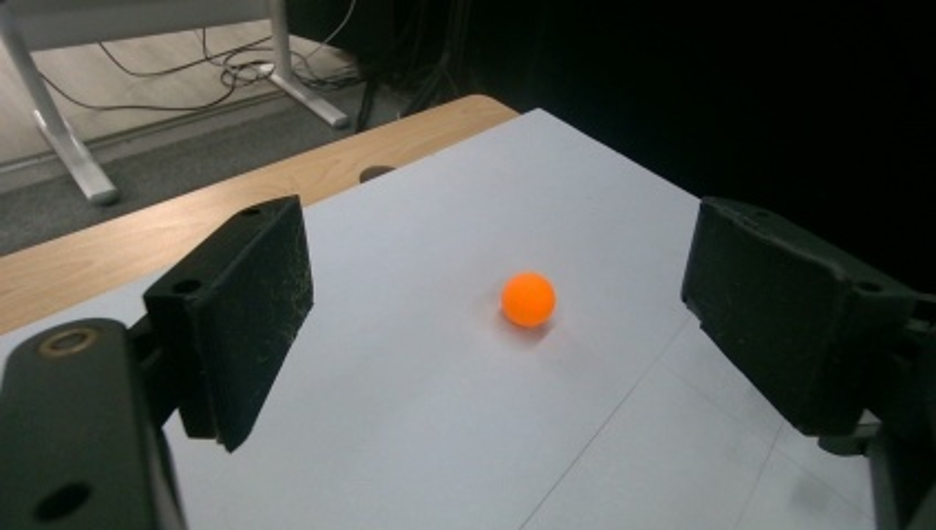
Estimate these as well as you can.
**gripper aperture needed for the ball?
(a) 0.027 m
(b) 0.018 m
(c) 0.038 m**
(c) 0.038 m

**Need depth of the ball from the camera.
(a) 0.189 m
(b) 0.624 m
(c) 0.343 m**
(c) 0.343 m

